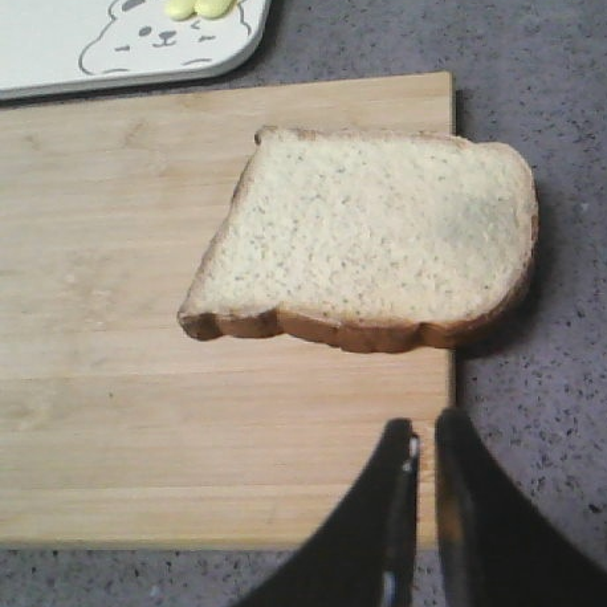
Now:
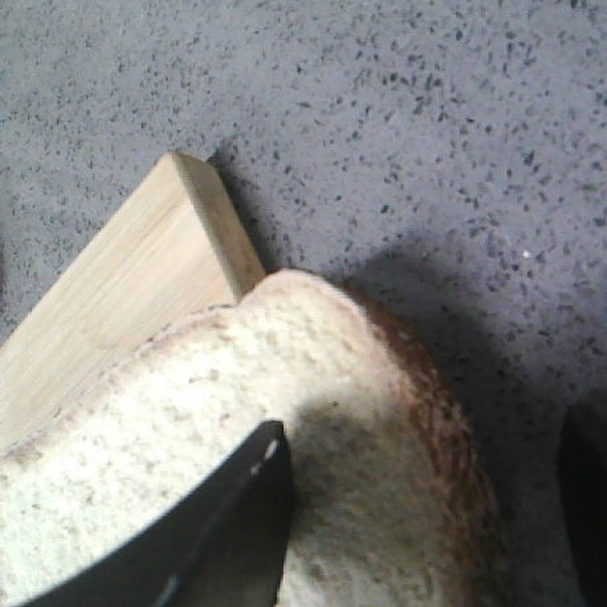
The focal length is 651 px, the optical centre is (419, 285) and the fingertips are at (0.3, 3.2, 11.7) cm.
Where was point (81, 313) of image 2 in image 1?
[349, 103]
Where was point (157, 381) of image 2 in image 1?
[412, 148]
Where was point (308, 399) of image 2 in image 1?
[487, 191]
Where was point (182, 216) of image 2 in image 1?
[440, 101]
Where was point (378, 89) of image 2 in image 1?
[563, 122]
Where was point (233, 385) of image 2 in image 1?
[453, 169]
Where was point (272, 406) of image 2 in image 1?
[467, 185]
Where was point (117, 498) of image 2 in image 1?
[361, 178]
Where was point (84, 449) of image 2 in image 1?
[350, 151]
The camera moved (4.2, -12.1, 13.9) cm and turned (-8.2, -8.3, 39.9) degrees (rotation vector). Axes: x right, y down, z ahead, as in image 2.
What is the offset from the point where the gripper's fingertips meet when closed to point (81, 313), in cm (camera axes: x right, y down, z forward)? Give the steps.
In image 1: (349, 103)
Lens distortion: small
Corrected for the turn = (349, 103) rotated by (8.2, 8.3, -39.9) degrees = (301, 69)
Disparity in y = 69 - 313 = -244 px
Pixels from centre = 69 - 285 = -216 px
Depth = (focal length * move down - pixels from centre * move ahead) / disparity = (651 * (-12.1) - (-216) * 13.9) / (-244) = (-7877.1 - (-3002.4)) / (-244) = -4874.7 / (-244) = 20.0 cm
Right of the camera = (x - centre x) * depth / focal length = (81 - 419) * 20.0 / 651 = -10.4 cm
Down from the camera = (y - centre y) * depth / focal length = (313 - 285) * 20.0 / 651 = 0.9 cm
From the fingertips = (right, down, depth) - fingertips = (-10.4, 0.9, 20.0) - (0.3, 3.2, 11.7) = (-10.7, -2.3, 8.3) cm
Between the fingers? no
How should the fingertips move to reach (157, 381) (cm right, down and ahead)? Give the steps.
In image 1: (412, 148)
Lens distortion: small
Corrected for the turn = (412, 148) rotated by (8.2, 8.3, -39.9) degrees = (379, 61)
Disparity in y = 61 - 381 = -320 px
Pixels from centre = 61 - 285 = -224 px
Depth = (focal length * move down - pixels from centre * move ahead) / disparity = (651 * (-12.1) - (-224) * 13.9) / (-320) = (-7877.1 - (-3113.6)) / (-320) = -4763.5 / (-320) = 14.9 cm
Right of the camera = (x - centre x) * depth / focal length = (157 - 419) * 14.9 / 651 = -6.0 cm
Down from the camera = (y - centre y) * depth / focal length = (381 - 285) * 14.9 / 651 = 2.2 cm
From the fingertips = (right, down, depth) - fingertips = (-6.0, 2.2, 14.9) - (0.3, 3.2, 11.7) = (-6.3, -1.0, 3.2) cm
Between the fingers? no
